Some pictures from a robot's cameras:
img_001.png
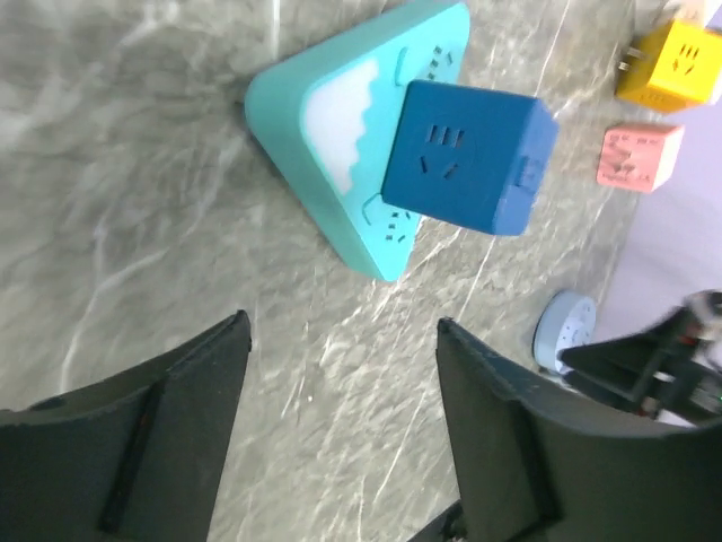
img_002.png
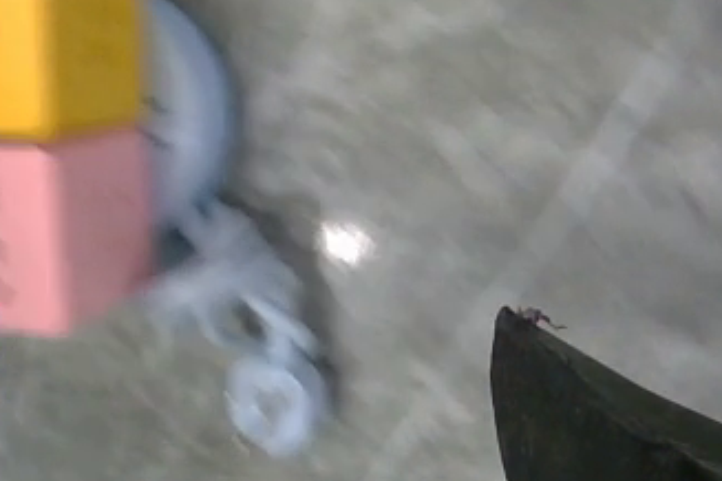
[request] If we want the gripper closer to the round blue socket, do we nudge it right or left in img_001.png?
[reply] right
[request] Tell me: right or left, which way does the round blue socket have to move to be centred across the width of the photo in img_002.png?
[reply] right
